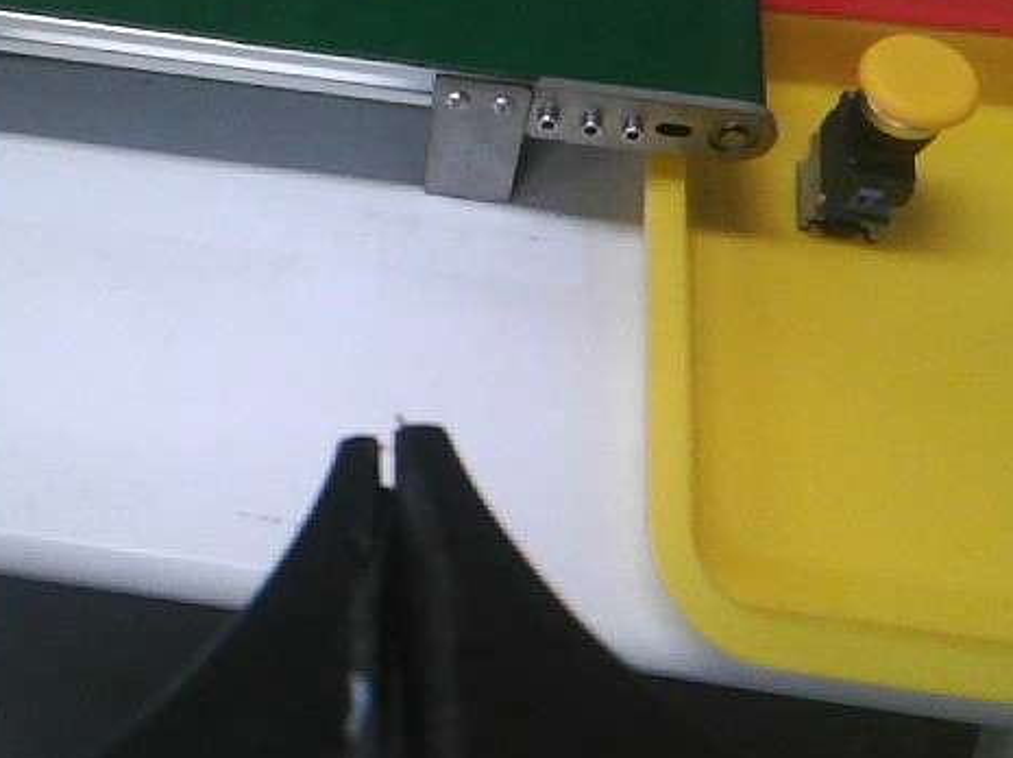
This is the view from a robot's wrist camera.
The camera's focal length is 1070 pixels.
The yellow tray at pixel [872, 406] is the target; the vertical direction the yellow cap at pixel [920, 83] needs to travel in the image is down.
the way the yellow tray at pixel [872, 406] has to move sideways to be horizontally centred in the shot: left.
